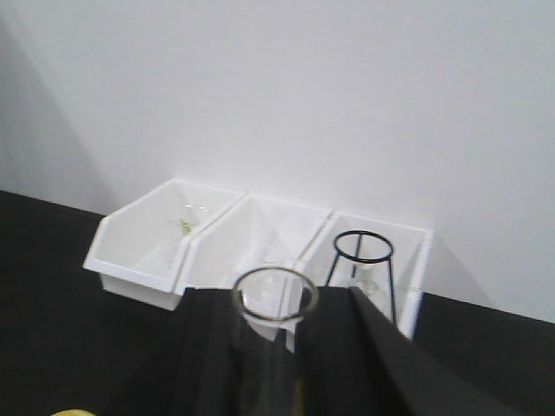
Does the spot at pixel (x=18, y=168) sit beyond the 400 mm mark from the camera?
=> yes
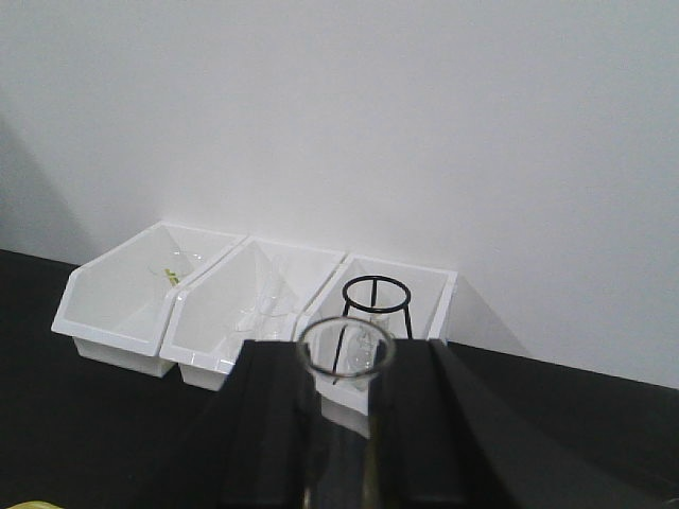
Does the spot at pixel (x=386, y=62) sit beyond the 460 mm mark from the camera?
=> yes
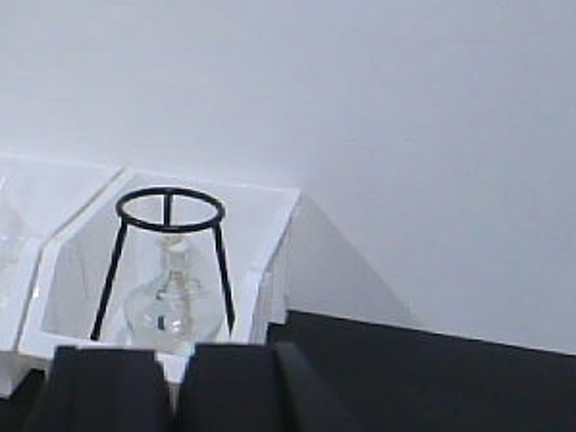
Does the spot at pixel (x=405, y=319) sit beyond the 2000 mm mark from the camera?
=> no
